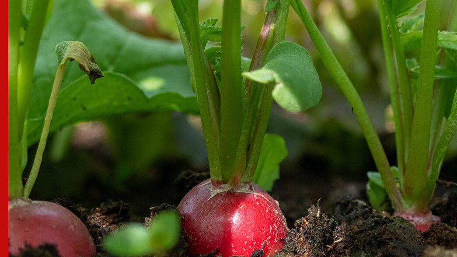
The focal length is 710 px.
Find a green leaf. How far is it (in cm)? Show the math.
Pixel: (106, 102)
Opposite edges: (29, 119), (191, 97)
Apparent size = sqrt((191 - 29)^2 + (119 - 97)^2) = 163 px
Real size: about 6.1 cm
Depth = focal length * real size / apparent size = 710 * 6.1 / 163 = 26.6 cm
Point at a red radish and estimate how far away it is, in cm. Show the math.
Pixel: (231, 221)
Opposite edges: (180, 214), (285, 228)
Apparent size = sqrt((285 - 180)^2 + (228 - 214)^2) = 106 px
Real size: about 3.0 cm
Depth = focal length * real size / apparent size = 710 * 3.0 / 106 = 20.1 cm
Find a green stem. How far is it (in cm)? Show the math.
Pixel: (254, 91)
Opposite edges: (242, 182), (270, 10)
Apparent size = sqrt((270 - 242)^2 + (182 - 10)^2) = 174 px
Real size: about 5.2 cm
Depth = focal length * real size / apparent size = 710 * 5.2 / 174 = 21.2 cm
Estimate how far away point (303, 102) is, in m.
0.17
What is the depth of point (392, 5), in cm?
22.6
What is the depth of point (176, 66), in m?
0.33
